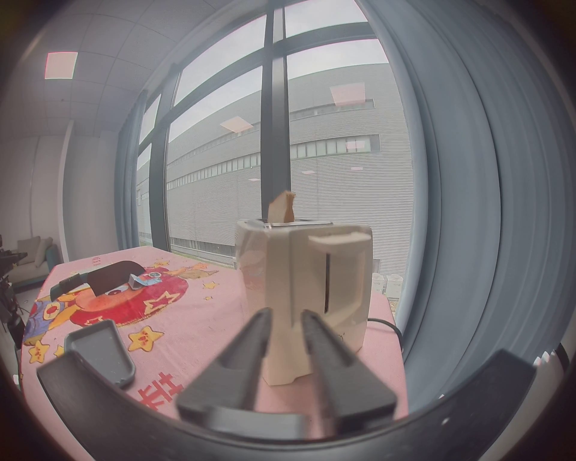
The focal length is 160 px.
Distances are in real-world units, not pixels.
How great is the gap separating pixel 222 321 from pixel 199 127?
1.434 m

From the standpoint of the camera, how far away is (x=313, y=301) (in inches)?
4.74

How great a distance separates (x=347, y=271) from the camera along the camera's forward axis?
0.134 metres

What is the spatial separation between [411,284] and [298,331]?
456 millimetres

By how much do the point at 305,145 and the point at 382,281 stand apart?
70.8cm

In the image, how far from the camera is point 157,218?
1.370m

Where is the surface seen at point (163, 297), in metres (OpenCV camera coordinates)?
(-0.269, 0.148, 0.272)

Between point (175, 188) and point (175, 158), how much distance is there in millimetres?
312

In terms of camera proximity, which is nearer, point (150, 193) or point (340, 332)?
point (340, 332)

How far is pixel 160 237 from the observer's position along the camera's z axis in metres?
1.406

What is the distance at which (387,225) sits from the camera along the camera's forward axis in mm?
567

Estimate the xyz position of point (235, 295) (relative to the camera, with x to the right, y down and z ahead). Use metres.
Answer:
(-0.108, 0.139, 0.310)

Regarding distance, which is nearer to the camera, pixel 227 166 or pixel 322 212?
pixel 322 212

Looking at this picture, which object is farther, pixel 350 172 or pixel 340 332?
pixel 350 172

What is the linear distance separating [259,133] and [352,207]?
677mm

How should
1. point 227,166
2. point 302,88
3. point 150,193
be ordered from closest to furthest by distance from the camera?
point 302,88 < point 227,166 < point 150,193

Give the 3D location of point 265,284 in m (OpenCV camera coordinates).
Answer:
(-0.015, 0.039, 0.111)

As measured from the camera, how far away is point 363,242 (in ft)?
0.362

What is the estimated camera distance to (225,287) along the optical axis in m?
0.348

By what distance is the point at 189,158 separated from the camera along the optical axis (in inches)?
44.94

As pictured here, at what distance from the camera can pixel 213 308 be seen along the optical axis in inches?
10.22

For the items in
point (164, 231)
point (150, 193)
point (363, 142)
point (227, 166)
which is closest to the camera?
point (363, 142)

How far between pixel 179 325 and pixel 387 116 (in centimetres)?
92.0
